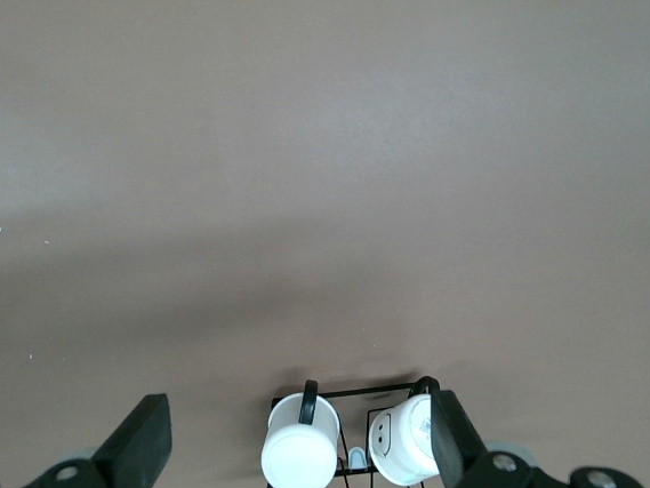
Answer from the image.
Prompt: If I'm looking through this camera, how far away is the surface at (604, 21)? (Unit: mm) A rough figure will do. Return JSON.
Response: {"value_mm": 548}

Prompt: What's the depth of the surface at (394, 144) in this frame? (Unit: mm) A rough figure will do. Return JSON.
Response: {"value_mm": 579}

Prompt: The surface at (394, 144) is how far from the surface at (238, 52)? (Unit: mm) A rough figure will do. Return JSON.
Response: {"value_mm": 234}

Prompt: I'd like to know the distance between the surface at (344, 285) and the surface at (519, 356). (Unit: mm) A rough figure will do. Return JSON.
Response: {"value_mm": 273}

